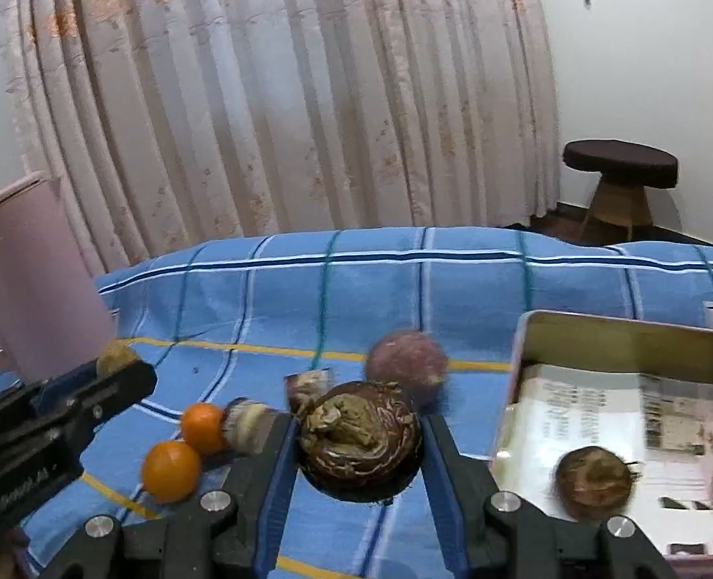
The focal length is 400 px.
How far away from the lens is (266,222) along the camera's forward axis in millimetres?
1175

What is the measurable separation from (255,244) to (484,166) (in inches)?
64.32

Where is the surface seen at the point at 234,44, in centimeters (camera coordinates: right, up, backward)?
(-34.8, 71.9, -95.4)

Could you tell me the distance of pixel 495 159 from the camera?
1.812 m

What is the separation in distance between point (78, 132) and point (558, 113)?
7.799ft

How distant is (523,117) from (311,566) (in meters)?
2.165

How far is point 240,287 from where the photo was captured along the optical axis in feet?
1.141

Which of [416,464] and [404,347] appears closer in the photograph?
[416,464]

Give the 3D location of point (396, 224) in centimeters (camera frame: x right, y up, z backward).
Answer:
(14.4, 23.5, -142.0)

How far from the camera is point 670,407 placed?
0.182 meters

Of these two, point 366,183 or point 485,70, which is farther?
point 485,70

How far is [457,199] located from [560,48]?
1297mm

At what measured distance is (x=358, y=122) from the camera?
49.40 inches

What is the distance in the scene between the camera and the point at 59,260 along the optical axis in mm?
321

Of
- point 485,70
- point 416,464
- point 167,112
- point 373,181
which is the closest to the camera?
point 416,464

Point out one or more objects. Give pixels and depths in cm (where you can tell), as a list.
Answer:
- dark brown wrinkled fruit (360,442): 10.2 cm
- stool (619,168): 143.9 cm
- pink jug (11,279)
- open tin box (642,333): 19.5 cm
- purple round fruit (407,360): 21.9 cm

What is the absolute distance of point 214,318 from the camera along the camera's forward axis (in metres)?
0.347

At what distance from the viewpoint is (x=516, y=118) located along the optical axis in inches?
69.03
